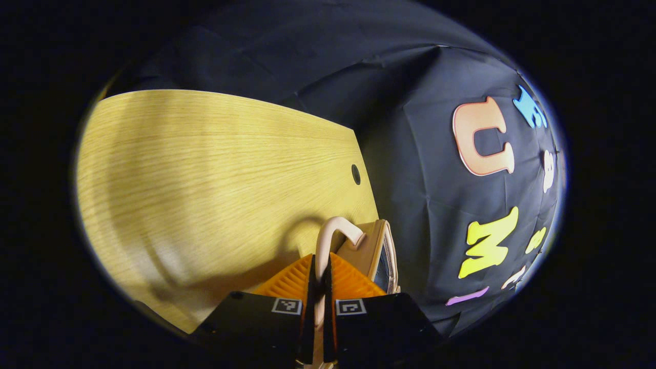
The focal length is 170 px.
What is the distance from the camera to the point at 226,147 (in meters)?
0.109

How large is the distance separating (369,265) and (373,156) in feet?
1.404

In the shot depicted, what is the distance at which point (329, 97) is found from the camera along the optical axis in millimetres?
509

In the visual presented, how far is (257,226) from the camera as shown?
0.403ft

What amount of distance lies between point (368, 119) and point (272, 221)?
0.484 meters

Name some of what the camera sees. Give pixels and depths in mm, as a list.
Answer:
- table (205, 179): 89 mm

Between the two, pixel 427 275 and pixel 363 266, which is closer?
pixel 363 266

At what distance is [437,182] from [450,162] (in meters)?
0.085

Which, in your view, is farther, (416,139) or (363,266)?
(416,139)

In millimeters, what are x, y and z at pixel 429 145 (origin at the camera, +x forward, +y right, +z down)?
(420, 311, -145)

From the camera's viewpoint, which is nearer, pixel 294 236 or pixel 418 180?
pixel 294 236

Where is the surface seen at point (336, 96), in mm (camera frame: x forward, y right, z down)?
(498, 33, -365)

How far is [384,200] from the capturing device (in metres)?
0.537

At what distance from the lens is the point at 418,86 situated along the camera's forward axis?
0.368 meters

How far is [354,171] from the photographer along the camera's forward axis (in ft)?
1.318

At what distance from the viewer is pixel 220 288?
0.074 meters

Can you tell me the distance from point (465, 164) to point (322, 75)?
0.590 metres

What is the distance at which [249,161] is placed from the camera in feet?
0.425
